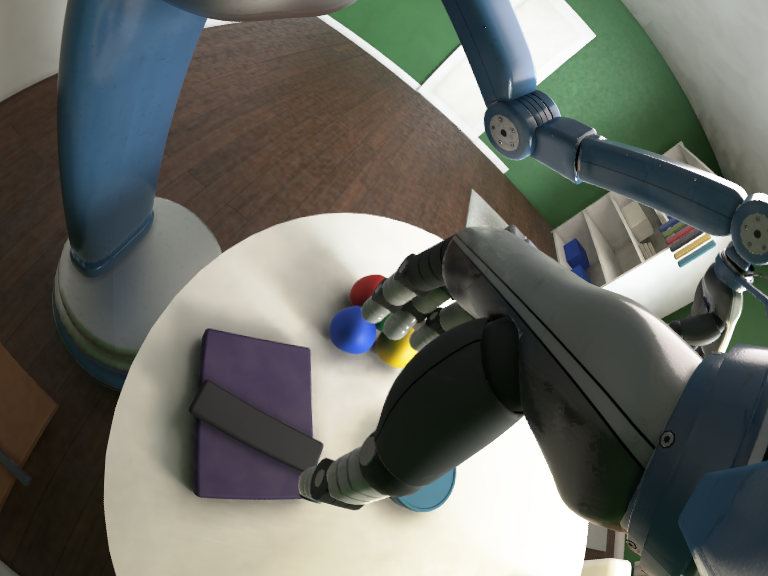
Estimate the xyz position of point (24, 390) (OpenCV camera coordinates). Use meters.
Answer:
(-1.008, 0.288, 0.557)

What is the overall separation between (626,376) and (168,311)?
0.504 m

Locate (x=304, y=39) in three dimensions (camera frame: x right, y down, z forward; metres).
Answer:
(-0.792, -2.476, 2.759)

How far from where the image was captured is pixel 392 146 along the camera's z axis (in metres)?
2.612

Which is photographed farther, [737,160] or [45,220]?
[737,160]

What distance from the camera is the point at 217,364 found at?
0.400m

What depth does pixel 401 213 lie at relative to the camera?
87.15 inches

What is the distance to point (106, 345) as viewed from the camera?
2.127ft

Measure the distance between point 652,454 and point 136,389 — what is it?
481mm

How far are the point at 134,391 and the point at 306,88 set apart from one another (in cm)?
257.3

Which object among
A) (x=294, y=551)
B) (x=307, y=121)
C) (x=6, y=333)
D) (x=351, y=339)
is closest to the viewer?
(x=294, y=551)

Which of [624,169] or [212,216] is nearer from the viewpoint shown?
[624,169]

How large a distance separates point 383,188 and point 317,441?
6.575 feet

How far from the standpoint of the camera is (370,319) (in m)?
0.271

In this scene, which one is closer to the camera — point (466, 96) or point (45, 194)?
point (45, 194)

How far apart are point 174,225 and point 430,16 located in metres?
3.834

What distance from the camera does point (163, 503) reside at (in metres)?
0.298

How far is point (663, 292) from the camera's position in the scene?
273.1 centimetres

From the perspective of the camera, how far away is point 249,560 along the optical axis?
1.052ft

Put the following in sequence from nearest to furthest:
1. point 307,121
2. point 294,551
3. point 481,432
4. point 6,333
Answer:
point 481,432, point 294,551, point 6,333, point 307,121

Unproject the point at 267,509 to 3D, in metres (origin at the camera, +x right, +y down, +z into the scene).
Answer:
(-0.154, 0.293, 0.373)

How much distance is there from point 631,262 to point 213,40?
5.148 metres

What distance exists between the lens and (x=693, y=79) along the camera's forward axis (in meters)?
2.084
